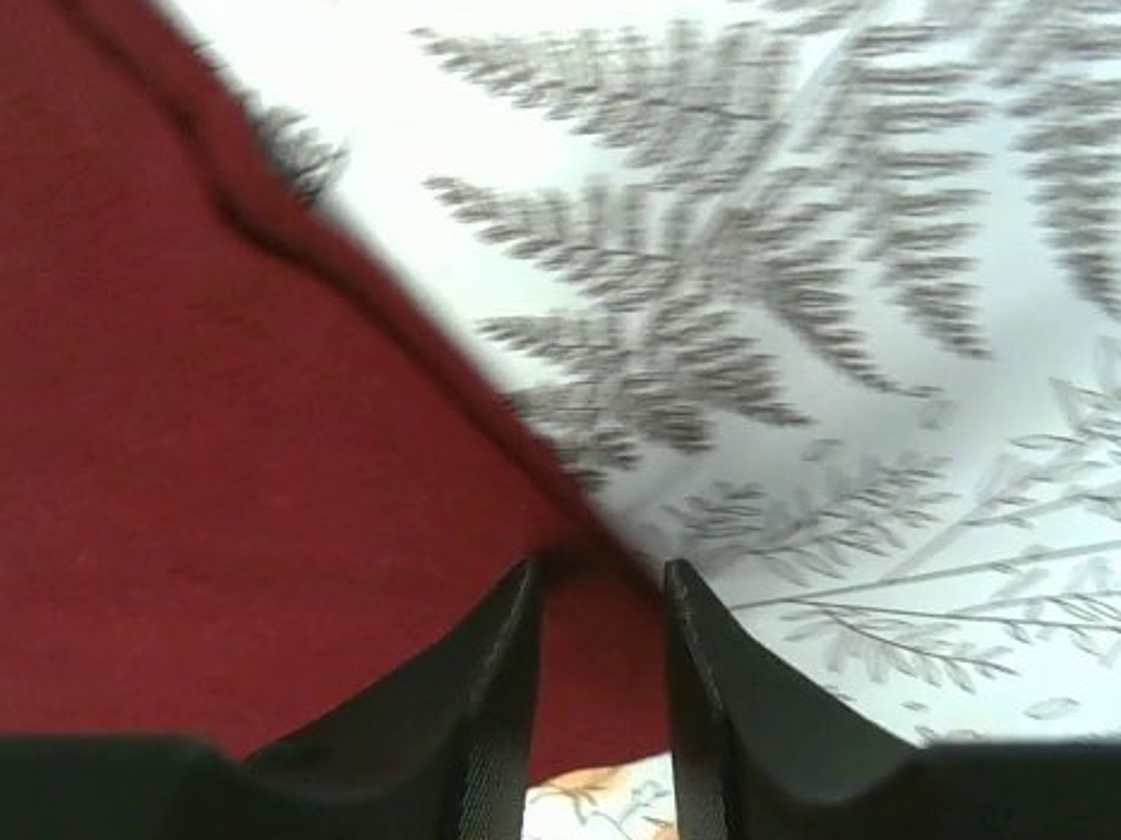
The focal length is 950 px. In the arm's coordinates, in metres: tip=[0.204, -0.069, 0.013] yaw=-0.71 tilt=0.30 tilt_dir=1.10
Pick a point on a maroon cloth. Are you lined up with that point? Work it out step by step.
Maroon cloth: at (171, 476)
Going straight down, the gripper lands at: (602, 562)
Error right in the picture ≈ -0.068 m
Error up in the picture ≈ 0.014 m
Picture right, in the arm's axes = (cos(yaw), sin(yaw)) = (cos(-0.71), sin(-0.71)) = (0.758, -0.652)
Picture up, in the arm's axes = (-sin(yaw), cos(yaw)) = (0.652, 0.758)
Move = error right × picture right + error up × picture up = -0.068 × (0.758, -0.652) + 0.014 × (0.652, 0.758) = (-0.042, 0.055) m
Goal = tip + move = (0.204, -0.069) + (-0.042, 0.055) = (0.162, -0.014) m
Distance to move = √((-0.042)² + 0.055²) = 0.069 m
Lined up (within 0.02 m)? 0.069 ≥ 0.02, so no
